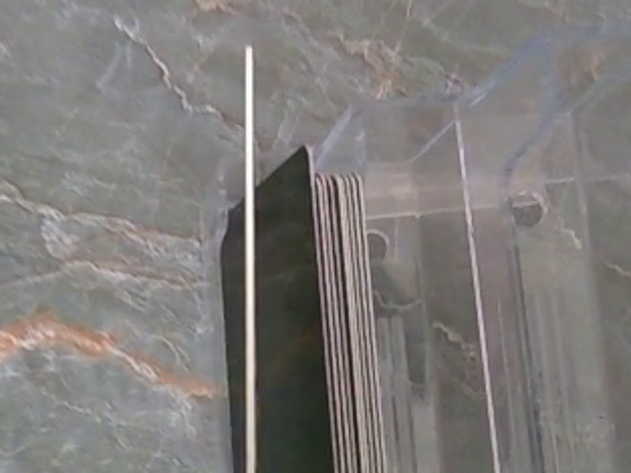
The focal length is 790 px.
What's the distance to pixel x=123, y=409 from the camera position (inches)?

roughly 6.9 in

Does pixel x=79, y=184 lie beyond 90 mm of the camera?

yes

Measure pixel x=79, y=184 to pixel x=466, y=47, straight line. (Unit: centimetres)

roughly 10.1 cm

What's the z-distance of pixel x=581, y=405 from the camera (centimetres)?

roughly 18.2 cm

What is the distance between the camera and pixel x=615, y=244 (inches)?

roughly 7.6 in

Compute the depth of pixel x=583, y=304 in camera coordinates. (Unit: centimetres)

roughly 18.8 cm

